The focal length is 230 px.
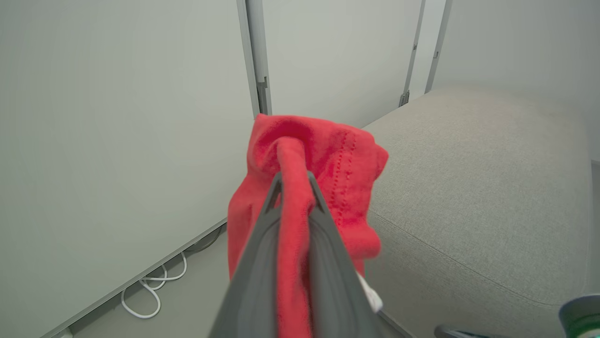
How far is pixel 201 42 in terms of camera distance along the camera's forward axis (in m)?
0.54

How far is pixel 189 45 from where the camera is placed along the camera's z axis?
1.704 feet

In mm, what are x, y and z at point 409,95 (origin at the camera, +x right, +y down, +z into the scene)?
(745, -457, 1553)

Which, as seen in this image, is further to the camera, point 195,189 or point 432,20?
point 432,20

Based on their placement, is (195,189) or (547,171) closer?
(547,171)

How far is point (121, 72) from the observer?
44.6 centimetres

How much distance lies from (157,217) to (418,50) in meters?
1.57

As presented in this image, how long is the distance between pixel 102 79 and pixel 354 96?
93.1cm

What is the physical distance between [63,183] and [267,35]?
23.57 inches

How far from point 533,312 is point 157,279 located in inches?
33.85

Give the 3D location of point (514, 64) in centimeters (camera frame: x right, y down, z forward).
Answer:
(101.2, -46.3, 103.5)

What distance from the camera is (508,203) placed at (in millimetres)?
395

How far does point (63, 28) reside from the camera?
0.36 meters

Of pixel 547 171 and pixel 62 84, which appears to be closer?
pixel 62 84

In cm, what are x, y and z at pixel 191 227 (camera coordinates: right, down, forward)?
(-33.9, 20.1, 70.0)

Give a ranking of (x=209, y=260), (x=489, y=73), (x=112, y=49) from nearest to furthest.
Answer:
(x=112, y=49) → (x=209, y=260) → (x=489, y=73)

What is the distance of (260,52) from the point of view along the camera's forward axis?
0.66 metres

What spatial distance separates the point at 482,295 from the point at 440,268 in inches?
2.39

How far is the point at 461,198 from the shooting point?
41.5 centimetres

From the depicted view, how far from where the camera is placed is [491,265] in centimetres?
32.7

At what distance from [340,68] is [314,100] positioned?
0.18 meters

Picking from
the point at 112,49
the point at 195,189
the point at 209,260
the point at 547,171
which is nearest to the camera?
the point at 112,49

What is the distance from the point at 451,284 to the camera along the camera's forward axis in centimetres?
34.5
